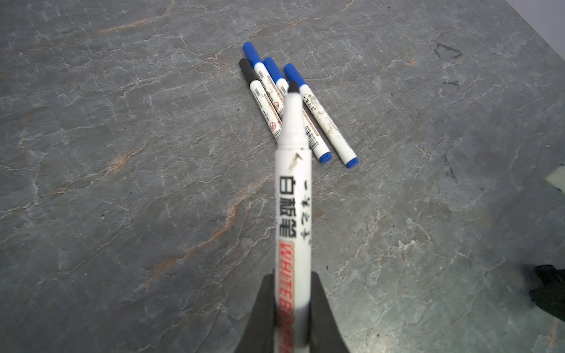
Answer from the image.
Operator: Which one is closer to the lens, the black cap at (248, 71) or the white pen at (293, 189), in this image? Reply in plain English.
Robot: The white pen is closer to the camera.
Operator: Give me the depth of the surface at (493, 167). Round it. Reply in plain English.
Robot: I'd say 0.24 meters.
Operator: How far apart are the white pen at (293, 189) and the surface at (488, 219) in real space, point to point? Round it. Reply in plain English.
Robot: Somewhere around 0.26 meters.
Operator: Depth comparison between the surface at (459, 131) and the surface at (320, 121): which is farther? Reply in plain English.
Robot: The surface at (459, 131), by depth.
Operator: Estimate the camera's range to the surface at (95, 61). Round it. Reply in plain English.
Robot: Estimated at 0.22 meters.
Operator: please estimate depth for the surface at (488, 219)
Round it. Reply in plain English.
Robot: Close to 0.21 meters.
